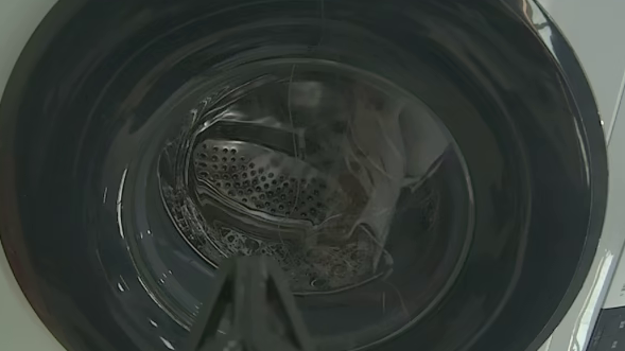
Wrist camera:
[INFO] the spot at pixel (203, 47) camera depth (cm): 37.2
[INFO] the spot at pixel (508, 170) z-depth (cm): 39.9
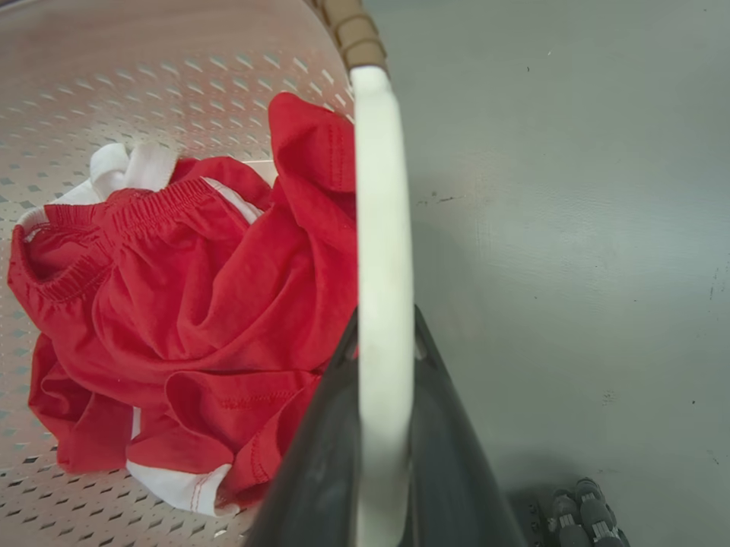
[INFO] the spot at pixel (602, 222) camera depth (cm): 31.5
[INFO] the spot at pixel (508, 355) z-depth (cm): 33.3
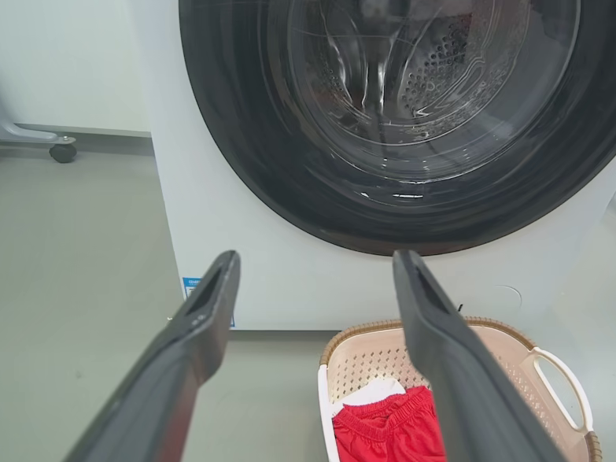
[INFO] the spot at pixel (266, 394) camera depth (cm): 57.5
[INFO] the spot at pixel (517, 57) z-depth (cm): 43.0
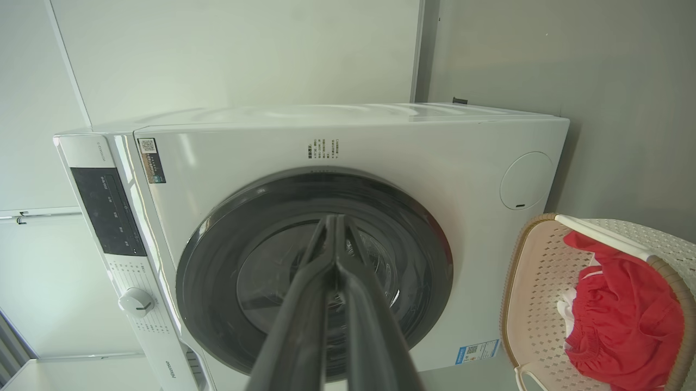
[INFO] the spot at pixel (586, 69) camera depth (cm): 44.4
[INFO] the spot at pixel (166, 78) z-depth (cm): 86.1
